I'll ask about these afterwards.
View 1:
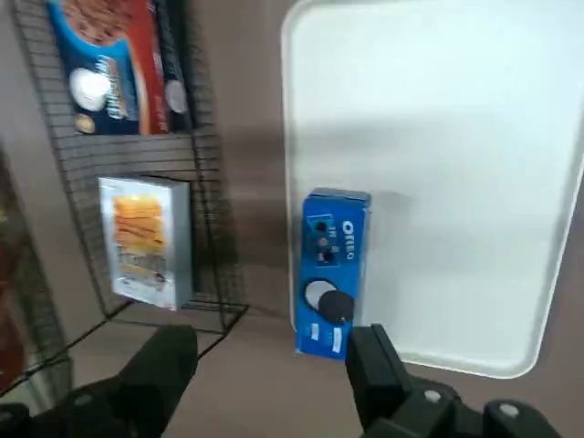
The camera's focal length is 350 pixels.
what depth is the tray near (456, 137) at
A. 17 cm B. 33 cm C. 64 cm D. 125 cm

B. 33 cm

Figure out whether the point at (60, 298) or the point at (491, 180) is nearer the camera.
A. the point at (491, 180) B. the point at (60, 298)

A. the point at (491, 180)

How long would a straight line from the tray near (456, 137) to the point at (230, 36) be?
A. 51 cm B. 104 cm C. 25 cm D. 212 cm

C. 25 cm

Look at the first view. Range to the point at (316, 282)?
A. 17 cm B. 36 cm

B. 36 cm

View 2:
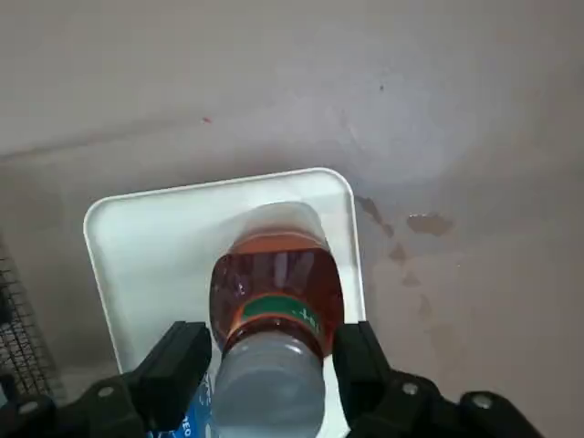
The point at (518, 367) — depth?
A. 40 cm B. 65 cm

A. 40 cm

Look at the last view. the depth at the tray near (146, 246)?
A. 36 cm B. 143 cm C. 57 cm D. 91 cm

A. 36 cm

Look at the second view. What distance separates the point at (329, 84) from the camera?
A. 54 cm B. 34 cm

B. 34 cm

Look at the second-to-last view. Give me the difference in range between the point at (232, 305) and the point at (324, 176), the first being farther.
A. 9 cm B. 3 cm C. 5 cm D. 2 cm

A. 9 cm

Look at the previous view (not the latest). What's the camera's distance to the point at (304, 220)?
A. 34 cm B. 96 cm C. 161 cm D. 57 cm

A. 34 cm

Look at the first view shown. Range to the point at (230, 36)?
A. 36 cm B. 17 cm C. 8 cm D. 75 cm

A. 36 cm

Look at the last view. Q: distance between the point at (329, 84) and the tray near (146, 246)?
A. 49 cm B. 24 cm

B. 24 cm

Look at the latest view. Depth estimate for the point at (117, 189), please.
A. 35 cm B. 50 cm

A. 35 cm

